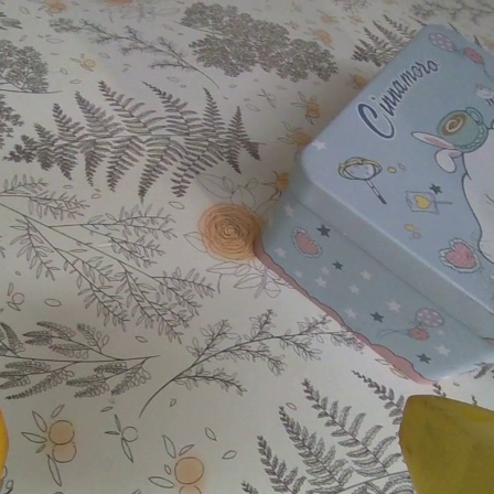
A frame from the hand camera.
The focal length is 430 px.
measured fingertip distance to the pastel blue-and-pink cartoon rabbit tin at column 407, row 219	13 centimeters.
